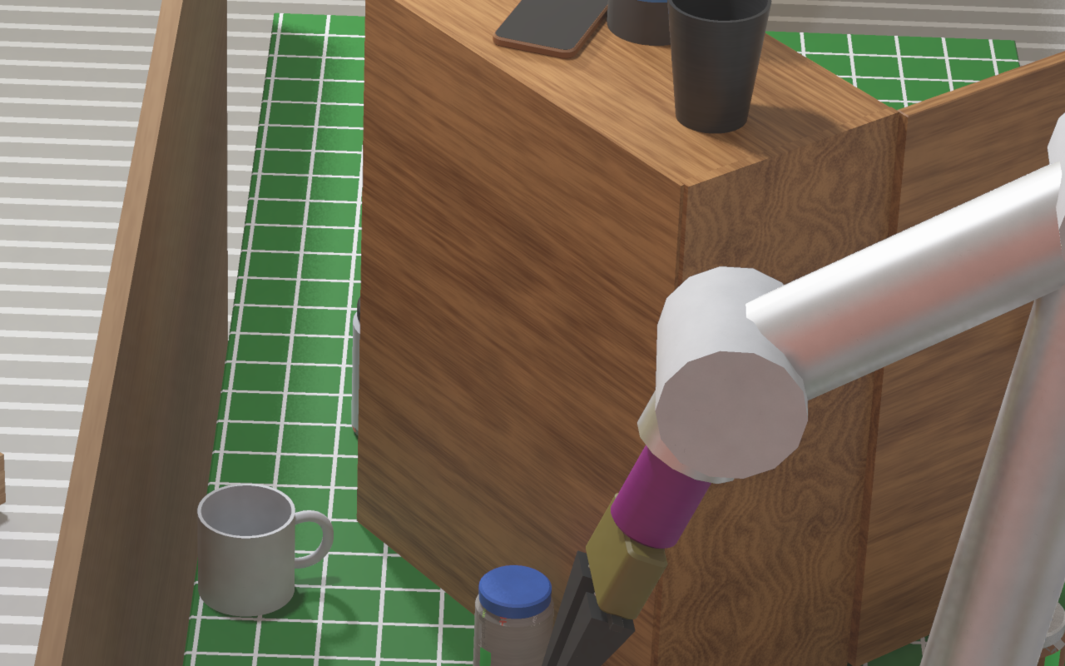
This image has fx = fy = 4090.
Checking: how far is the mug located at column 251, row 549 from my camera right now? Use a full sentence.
In this image, the depth of the mug located at column 251, row 549 is roughly 3.57m.

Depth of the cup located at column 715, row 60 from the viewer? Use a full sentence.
The distance from the camera to the cup located at column 715, row 60 comes out to 3.21m.

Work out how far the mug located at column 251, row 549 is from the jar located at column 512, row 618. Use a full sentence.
As the crow flies, the mug located at column 251, row 549 to the jar located at column 512, row 618 is 0.28m.

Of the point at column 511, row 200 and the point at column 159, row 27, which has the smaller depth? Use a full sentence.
Depth-wise, of the point at column 511, row 200 and the point at column 159, row 27, the nearer is the point at column 511, row 200.

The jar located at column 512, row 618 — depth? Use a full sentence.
From where the picture was taken, the jar located at column 512, row 618 is about 3.43m away.

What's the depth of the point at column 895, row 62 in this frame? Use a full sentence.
The image puts the point at column 895, row 62 at a depth of 4.55m.

